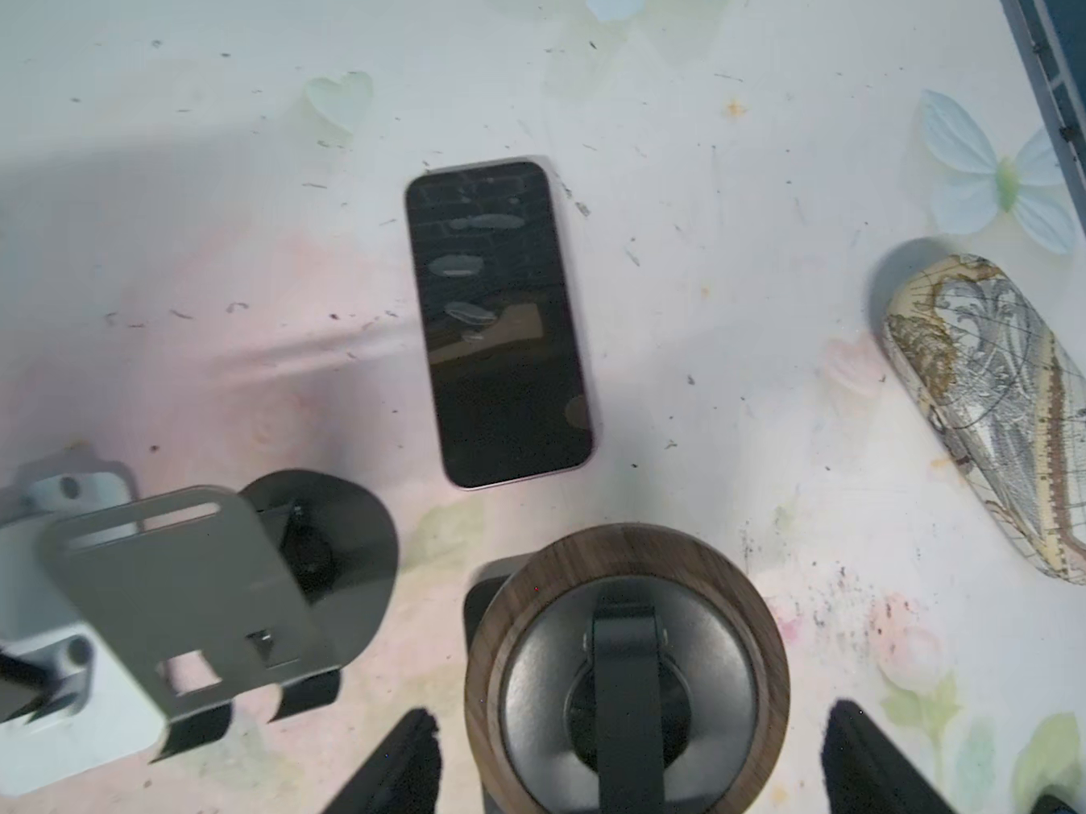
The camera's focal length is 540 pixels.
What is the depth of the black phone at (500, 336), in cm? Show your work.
Physical size ≈ 14.7 cm
Opposite edges: (474, 167), (522, 477)
Size in pixels = √((522 − 474)² + (477 − 167)²) = 314 px
Distance = focal length × physical size / size in pixels = 540 × 14.7 / 314 = 25.3 cm
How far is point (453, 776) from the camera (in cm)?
23.4
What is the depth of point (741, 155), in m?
0.30
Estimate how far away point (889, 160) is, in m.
0.31
